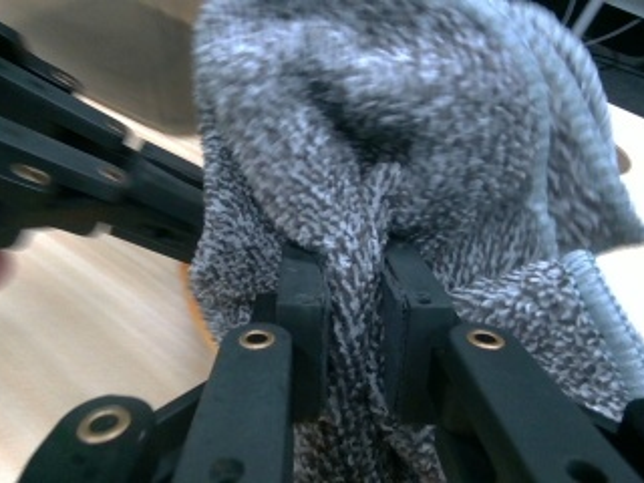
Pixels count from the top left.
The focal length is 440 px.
Relative to the camera, the sock located at (405, 131) sits at a depth of 91mm.
Along the camera's viewing axis, the spot at pixel (13, 115) is 120mm out.
The real-world distance between the spot at pixel (308, 375) and the sock located at (405, 131) is approximately 52mm.
In camera coordinates, the spot at pixel (224, 292) has a depth of 98mm.
A string stretched from the spot at pixel (407, 351) to the spot at pixel (582, 121) would measure 66mm.
